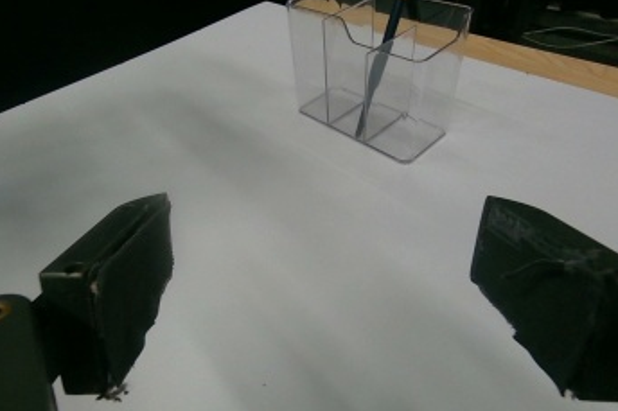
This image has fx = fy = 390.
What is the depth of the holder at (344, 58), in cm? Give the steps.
True span ≈ 13.2 cm
Opposite edges: (294, 56), (454, 88)
Span in the image = sqrt((454 - 294)^2 + (88 - 56)^2) = 163 px
Depth = focal length * true span / span in the image = 390 * 13.2 / 163 = 31.6 cm
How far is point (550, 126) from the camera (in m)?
0.317
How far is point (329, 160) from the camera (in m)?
0.320
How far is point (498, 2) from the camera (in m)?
1.479
